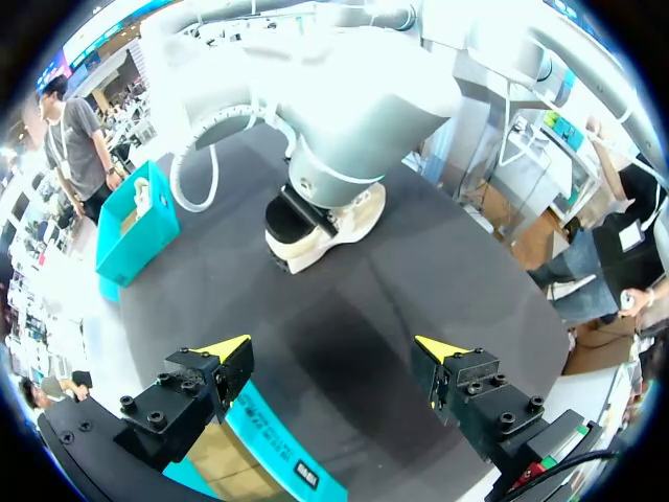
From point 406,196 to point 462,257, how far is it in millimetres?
210

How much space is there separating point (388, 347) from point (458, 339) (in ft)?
0.484

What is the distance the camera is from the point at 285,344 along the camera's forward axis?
395 mm

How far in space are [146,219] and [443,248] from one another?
74.9 centimetres

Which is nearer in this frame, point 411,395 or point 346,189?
point 346,189

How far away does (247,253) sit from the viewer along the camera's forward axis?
49.2cm

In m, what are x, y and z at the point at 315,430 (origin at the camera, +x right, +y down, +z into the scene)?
(-0.032, 0.322, 0.315)

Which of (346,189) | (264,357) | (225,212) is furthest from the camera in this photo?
(225,212)

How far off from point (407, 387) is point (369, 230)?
33.3 cm

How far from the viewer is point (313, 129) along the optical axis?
0.152 m

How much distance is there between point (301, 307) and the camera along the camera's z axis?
0.427m

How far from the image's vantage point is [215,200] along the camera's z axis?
1.919 ft

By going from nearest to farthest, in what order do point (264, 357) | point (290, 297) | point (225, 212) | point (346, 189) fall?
point (346, 189) → point (264, 357) → point (290, 297) → point (225, 212)

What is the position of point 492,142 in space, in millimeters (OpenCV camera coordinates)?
(598, -422, 582)

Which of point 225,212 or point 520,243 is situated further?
point 520,243

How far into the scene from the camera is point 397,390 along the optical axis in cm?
34.0

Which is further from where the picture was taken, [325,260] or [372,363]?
[325,260]

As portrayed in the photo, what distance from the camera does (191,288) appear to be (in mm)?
462

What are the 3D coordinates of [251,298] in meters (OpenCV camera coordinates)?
(-0.172, 0.090, 0.442)

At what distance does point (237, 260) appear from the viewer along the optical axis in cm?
48.6

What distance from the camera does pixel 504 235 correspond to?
125.9 centimetres

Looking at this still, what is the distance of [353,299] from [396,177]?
0.358 m

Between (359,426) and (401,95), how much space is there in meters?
0.458
